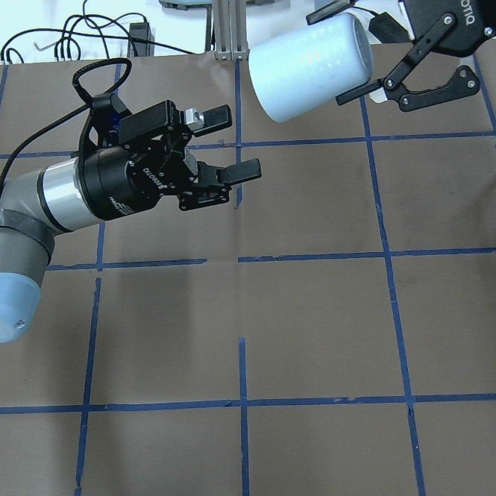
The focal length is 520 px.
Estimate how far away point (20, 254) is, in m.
0.52
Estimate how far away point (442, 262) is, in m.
0.86
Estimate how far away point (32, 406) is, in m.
0.80
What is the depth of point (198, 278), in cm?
87.3
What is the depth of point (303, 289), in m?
0.86
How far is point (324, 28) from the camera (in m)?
0.41
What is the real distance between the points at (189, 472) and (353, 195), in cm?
53.5
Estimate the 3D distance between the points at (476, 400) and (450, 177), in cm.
39.0
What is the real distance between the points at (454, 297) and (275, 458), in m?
0.38
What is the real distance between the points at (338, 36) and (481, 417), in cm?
60.5
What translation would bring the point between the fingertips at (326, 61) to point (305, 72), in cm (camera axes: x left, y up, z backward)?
2.0, -1.6, 1.8
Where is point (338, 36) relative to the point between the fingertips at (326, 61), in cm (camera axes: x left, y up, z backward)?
-0.2, 0.4, 3.7
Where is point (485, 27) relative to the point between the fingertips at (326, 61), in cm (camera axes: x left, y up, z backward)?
-10.6, 0.3, 5.6
